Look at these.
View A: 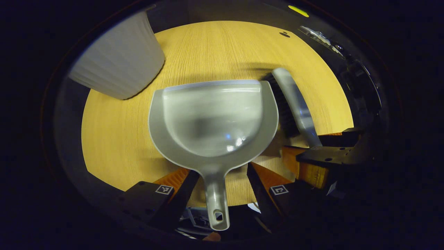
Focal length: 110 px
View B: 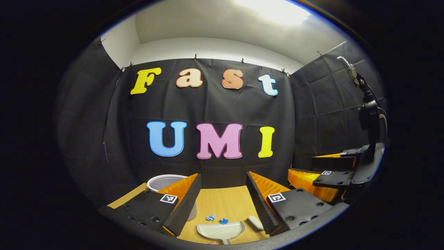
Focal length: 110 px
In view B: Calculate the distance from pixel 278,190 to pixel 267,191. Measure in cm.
1.2cm.

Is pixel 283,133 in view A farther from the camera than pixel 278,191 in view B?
Yes.

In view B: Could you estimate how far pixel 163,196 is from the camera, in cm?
6.3cm.

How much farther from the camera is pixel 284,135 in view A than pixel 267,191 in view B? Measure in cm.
6.5cm.

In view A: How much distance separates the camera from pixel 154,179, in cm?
13.5cm.

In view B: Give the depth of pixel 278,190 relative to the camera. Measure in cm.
7.9cm.

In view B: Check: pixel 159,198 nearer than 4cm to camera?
No.

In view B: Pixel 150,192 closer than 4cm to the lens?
No.

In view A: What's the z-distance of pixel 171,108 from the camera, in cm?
13.8cm.

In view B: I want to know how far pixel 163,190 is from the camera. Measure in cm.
8.2cm.

